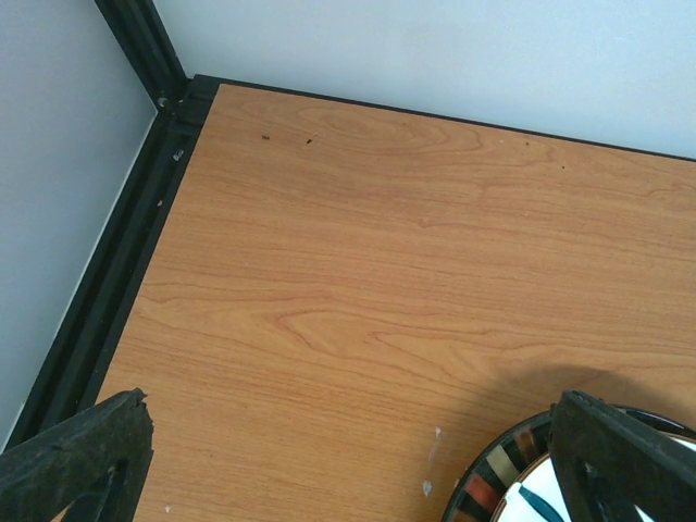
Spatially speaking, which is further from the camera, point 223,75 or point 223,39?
point 223,75

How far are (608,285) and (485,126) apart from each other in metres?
0.163

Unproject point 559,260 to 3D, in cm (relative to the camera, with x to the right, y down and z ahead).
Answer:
(16.3, -0.1, 32.1)

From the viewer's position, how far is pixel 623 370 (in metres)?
0.291

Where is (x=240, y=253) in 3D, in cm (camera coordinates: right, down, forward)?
(-7.8, -0.6, 32.1)

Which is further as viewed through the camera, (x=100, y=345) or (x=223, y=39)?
(x=223, y=39)

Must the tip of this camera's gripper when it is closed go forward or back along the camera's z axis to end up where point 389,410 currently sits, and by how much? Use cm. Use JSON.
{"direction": "forward", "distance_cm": 18.6}

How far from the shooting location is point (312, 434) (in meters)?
0.275

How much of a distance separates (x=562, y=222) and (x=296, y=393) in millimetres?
241

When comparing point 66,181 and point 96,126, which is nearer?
point 66,181

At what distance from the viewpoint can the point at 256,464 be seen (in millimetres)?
268

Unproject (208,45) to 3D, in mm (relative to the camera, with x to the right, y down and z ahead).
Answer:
(-118, -188, 366)

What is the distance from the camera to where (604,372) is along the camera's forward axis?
291mm

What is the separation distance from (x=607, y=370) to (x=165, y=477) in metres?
0.301

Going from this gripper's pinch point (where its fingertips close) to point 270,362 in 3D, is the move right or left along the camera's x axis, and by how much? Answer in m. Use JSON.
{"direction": "left", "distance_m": 0.052}

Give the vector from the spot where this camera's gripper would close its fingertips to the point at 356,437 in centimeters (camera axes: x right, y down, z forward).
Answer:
(0.6, 7.9, 17.9)

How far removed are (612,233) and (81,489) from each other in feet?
1.209

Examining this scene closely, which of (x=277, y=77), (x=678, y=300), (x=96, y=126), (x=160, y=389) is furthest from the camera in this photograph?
(x=277, y=77)

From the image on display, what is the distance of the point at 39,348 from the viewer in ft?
1.046

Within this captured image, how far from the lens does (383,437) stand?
0.901ft

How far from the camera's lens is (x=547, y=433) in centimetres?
25.3

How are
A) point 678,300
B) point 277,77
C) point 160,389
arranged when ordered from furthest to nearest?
point 277,77, point 678,300, point 160,389

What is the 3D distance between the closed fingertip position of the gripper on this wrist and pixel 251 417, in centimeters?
20.5

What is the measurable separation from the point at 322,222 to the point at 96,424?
10.42 inches

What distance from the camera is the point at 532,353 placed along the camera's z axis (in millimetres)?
295

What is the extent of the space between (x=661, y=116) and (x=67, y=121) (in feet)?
1.494

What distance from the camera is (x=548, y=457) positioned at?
243 millimetres
